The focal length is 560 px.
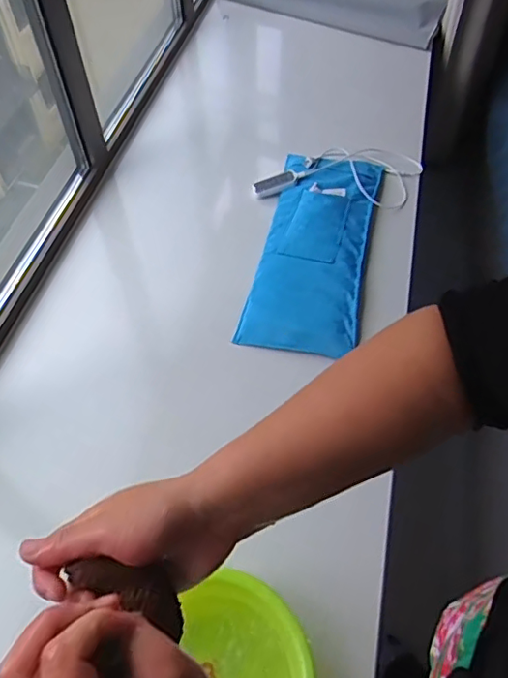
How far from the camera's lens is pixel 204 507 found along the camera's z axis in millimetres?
376

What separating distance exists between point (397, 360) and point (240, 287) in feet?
6.41

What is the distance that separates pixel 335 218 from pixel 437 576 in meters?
0.86

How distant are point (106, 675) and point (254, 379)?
1937 mm

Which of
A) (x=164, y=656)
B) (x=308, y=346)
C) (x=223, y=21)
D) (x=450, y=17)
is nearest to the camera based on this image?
(x=164, y=656)

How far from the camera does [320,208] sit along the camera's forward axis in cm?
138.1

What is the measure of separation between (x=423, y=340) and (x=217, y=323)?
1.81m

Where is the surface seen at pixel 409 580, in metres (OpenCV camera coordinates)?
(0.354, 0.543, 1.296)

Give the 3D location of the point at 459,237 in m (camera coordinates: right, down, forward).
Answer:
(0.668, -0.331, 1.772)

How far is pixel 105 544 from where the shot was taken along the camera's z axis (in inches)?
14.55

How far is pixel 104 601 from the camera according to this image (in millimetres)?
336

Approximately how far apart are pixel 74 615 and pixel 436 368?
0.843ft

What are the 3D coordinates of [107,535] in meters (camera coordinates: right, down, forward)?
(-0.092, 0.123, 0.370)

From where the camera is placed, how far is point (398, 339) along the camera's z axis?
40.1cm

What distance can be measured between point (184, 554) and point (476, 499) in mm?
1066

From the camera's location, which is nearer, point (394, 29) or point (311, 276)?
point (311, 276)

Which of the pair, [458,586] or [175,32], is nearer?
[458,586]

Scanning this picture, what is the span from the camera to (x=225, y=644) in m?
0.88

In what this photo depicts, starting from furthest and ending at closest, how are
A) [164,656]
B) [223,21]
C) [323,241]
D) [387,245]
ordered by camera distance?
[223,21] > [387,245] > [323,241] > [164,656]

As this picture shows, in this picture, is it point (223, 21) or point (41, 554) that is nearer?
point (41, 554)

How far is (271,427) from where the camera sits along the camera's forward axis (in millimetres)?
389

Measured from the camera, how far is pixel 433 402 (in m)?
0.37

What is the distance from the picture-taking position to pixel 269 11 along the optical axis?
2182mm
